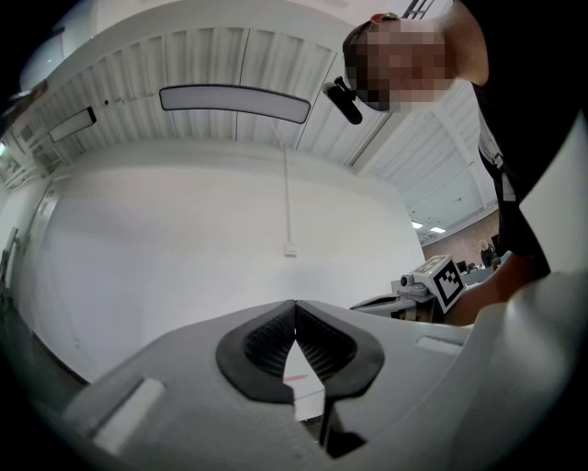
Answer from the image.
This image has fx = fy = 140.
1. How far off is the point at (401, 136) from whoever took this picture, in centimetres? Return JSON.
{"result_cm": 140}
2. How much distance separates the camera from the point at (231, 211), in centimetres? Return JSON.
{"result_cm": 107}
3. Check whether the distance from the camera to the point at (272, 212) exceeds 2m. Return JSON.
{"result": false}
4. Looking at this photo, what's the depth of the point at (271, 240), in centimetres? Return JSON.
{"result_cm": 107}
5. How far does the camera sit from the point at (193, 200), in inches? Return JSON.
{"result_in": 39}
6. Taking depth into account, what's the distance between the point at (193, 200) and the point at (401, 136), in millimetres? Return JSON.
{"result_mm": 2591}
